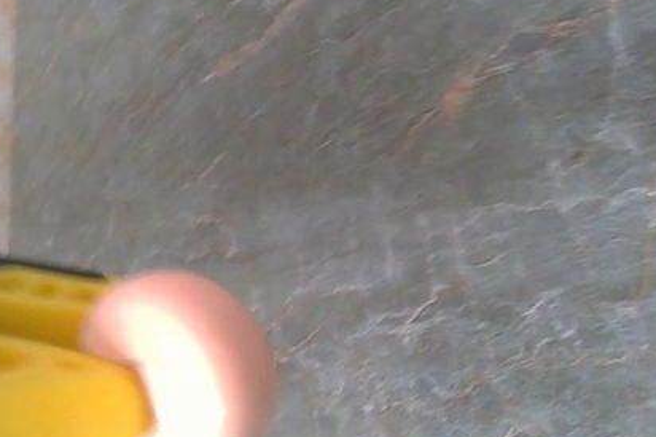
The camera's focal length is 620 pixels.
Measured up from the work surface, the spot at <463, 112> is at 0 millimetres.
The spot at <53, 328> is 130 millimetres above the work surface.
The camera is 186 millimetres above the work surface.
